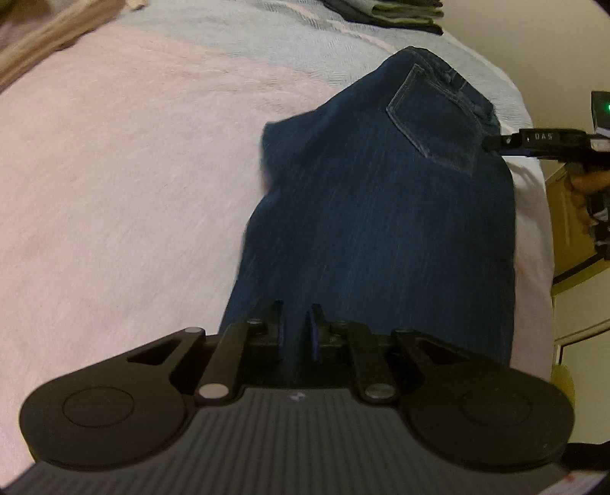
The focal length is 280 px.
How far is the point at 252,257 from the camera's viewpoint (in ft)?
0.55

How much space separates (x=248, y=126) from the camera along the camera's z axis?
0.23 m

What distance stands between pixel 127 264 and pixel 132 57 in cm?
30.1

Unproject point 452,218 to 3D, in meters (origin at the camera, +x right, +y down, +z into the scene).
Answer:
(0.124, -0.028, 0.212)

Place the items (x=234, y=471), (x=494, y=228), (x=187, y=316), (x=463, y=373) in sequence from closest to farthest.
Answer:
1. (x=234, y=471)
2. (x=463, y=373)
3. (x=187, y=316)
4. (x=494, y=228)

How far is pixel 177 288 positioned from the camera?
157 millimetres

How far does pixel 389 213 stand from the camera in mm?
199

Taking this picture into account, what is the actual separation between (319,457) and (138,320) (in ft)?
0.46

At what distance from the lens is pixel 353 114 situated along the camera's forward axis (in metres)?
0.23

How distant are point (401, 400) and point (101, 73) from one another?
0.42m

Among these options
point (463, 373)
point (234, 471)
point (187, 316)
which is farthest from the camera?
point (187, 316)

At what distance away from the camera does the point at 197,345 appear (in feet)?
0.29

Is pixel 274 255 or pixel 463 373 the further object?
pixel 274 255

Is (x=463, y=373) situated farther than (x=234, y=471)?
Yes

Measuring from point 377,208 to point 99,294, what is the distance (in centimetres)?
19.9

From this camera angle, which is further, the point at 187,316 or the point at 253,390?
the point at 187,316

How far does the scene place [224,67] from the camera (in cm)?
27.4

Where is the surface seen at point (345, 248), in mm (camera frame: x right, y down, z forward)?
(27, -2, 180)

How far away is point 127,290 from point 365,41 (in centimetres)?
52.2

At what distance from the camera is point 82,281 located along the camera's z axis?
0.14 m

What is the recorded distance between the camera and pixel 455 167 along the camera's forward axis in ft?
0.80

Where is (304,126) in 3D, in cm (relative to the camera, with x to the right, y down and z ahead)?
(0.1, -10.3, 21.7)

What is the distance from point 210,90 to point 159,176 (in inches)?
5.10
